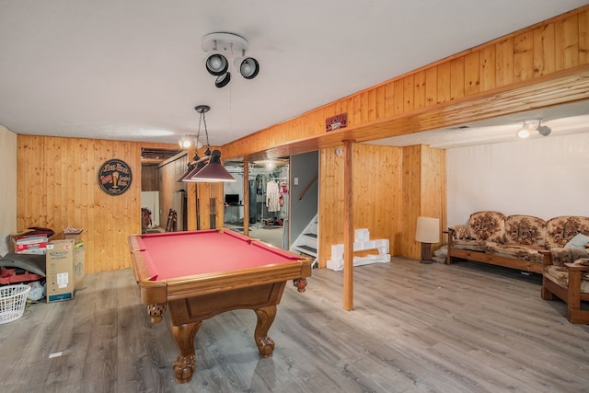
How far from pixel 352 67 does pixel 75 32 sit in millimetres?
1951

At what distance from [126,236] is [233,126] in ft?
10.8

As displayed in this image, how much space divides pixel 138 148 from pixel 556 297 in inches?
294

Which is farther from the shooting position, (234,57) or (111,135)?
(111,135)

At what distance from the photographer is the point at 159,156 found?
10.2 metres

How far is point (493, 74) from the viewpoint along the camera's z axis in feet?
7.06

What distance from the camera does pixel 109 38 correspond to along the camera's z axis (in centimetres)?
202

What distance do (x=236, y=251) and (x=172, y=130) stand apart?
2.83m

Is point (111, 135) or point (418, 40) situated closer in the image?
point (418, 40)

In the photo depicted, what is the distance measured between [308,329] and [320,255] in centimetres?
270

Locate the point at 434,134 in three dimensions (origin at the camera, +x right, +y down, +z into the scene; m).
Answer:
(2.52, -1.11, 5.58)

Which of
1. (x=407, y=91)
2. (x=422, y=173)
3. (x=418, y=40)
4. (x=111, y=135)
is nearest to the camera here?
(x=418, y=40)

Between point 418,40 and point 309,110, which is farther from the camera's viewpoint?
point 309,110

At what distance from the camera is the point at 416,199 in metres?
6.95

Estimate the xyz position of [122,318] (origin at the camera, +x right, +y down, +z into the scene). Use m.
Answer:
(-2.03, 1.45, 3.66)

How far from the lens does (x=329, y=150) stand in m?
6.15

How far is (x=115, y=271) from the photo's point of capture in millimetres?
5902

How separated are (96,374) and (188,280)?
1311 mm

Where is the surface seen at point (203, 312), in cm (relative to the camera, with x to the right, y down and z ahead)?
(-74, 94, 252)

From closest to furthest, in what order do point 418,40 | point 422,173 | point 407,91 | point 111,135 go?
point 418,40
point 407,91
point 111,135
point 422,173

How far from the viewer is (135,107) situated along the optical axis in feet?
12.2

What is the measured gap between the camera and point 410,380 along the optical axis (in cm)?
248

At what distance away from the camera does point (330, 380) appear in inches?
97.7
